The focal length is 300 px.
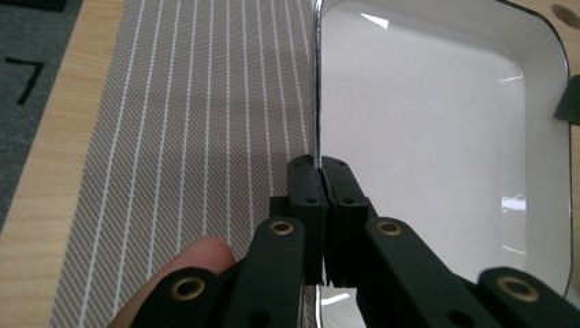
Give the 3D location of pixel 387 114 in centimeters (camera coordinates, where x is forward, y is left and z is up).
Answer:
(16.4, -5.4, 2.8)

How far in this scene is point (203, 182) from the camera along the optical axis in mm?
171

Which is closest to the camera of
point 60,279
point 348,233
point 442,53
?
point 348,233

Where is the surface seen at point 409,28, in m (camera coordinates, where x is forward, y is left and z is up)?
(0.175, -0.071, 0.081)

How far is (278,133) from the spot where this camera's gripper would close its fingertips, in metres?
0.091

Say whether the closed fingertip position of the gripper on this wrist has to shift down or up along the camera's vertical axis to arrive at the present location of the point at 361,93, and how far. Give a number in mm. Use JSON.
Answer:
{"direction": "up", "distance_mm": 46}

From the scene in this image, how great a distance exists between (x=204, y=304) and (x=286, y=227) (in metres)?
0.027

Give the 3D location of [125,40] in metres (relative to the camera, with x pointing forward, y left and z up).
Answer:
(0.203, 0.114, 0.086)

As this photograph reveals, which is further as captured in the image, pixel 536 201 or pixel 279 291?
pixel 536 201

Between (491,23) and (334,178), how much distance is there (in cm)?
15.8

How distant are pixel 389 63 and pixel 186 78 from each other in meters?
0.131

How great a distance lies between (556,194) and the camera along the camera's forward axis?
16.9 cm

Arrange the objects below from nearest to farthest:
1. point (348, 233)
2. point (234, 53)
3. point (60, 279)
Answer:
point (348, 233), point (60, 279), point (234, 53)

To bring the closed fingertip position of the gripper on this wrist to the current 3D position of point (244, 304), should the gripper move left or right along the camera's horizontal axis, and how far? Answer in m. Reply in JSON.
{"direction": "left", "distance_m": 0.017}

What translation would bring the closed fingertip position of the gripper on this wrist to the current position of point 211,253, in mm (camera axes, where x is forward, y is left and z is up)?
(-36, 30, -16)

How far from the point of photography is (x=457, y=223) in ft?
0.545

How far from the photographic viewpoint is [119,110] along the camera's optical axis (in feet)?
0.587

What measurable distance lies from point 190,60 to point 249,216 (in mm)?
120

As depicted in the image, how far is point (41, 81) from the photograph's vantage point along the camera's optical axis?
34.28 inches

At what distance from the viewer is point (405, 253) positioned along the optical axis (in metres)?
0.063

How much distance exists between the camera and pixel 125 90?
0.186 metres

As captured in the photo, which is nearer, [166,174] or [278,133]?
[166,174]

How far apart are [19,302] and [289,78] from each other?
7.69 inches

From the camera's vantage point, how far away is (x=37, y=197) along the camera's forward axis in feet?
0.483

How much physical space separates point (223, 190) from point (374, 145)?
88 millimetres

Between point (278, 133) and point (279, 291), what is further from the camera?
point (278, 133)

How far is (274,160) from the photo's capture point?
0.188 metres
